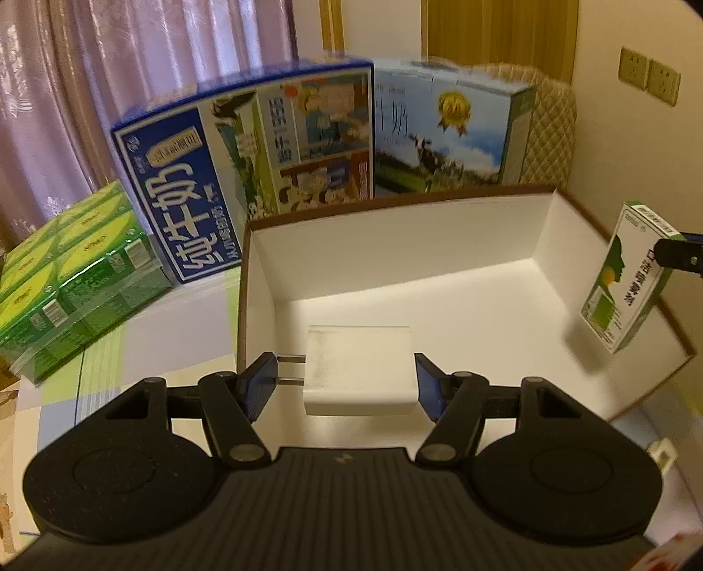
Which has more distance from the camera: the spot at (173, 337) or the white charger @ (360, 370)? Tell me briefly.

Probably the spot at (173, 337).

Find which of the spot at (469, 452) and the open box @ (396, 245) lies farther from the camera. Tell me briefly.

Farther: the open box @ (396, 245)

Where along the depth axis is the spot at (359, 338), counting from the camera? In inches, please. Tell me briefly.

The spot at (359, 338) sits about 5.8 in away.

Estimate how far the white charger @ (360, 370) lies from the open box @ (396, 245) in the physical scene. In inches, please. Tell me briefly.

roughly 8.4 in

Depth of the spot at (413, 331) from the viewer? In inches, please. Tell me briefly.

Estimated at 12.9 in.

